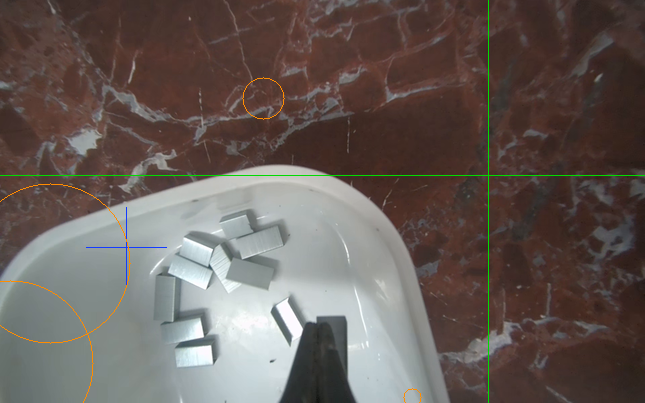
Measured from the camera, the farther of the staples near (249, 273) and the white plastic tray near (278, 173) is the staples.
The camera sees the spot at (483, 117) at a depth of 141 mm.
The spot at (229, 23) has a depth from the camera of 142 mm.
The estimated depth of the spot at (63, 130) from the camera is 147 mm.
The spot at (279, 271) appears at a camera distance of 144 mm.
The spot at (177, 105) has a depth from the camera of 145 mm.
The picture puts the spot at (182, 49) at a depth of 143 mm.
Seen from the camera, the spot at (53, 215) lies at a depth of 150 mm.
